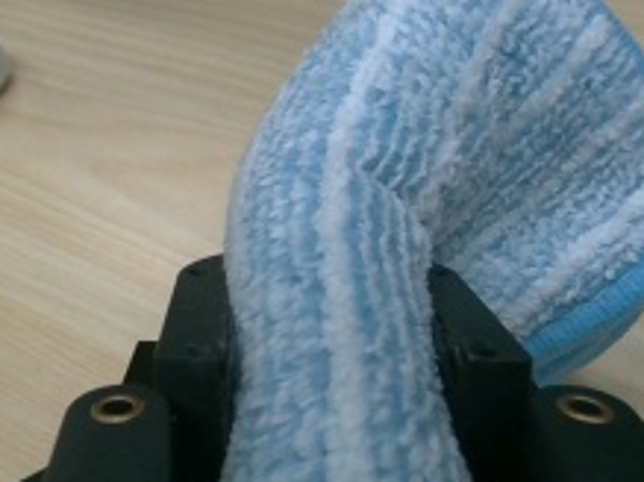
Compute the depth of pixel (x=104, y=119) in camera coordinates. Use centimeters. Round it. Use a full sentence. The distance from the camera to pixel (x=104, y=119) is 22 centimeters.
Compare the depth of pixel (x=307, y=386) and pixel (x=633, y=301). Which is farther? Use a full sentence. In terms of distance to the camera, between pixel (x=307, y=386) and pixel (x=633, y=301) the larger belongs to pixel (x=633, y=301).
Tell me the distance from the camera to the cloth seen at (x=486, y=133). Use centimeters. Round it. Use a full sentence. In camera coordinates, the cloth seen at (x=486, y=133) has a depth of 10 centimeters.
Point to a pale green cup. I don't see any pale green cup in this image.
